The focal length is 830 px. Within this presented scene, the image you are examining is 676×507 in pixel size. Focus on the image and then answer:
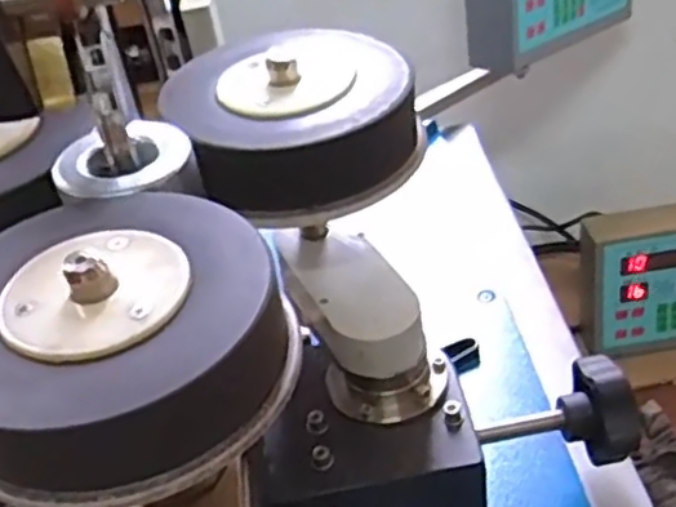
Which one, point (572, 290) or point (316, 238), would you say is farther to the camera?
point (572, 290)

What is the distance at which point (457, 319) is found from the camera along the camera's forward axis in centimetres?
60.8

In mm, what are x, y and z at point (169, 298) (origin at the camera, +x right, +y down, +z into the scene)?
(-62, 18, 316)

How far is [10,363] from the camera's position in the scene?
0.304 meters

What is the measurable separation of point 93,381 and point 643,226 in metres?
0.668

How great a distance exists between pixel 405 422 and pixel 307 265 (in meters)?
0.107

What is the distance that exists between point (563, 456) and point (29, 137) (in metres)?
0.353

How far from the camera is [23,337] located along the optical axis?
311mm

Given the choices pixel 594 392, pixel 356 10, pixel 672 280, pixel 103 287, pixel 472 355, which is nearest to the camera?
pixel 103 287

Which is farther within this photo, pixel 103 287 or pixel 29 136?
pixel 29 136

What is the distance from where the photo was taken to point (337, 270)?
18.67 inches

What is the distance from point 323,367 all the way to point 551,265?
0.571 metres

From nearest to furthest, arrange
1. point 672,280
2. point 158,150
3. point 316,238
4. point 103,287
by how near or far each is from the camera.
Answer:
point 103,287 < point 158,150 < point 316,238 < point 672,280

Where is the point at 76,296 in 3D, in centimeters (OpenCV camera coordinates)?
(-9.7, 1.7, 32.1)

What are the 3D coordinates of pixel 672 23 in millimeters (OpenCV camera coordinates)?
(408, -278, 1004)

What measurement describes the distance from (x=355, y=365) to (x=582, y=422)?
0.136 meters

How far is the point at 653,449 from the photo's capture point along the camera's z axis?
2.250 feet

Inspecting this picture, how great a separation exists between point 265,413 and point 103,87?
176 mm

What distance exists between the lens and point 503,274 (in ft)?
2.145

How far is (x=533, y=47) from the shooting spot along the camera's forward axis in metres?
0.824

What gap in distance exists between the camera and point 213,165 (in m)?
0.416

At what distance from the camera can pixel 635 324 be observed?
0.855 meters

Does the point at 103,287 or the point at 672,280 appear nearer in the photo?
the point at 103,287
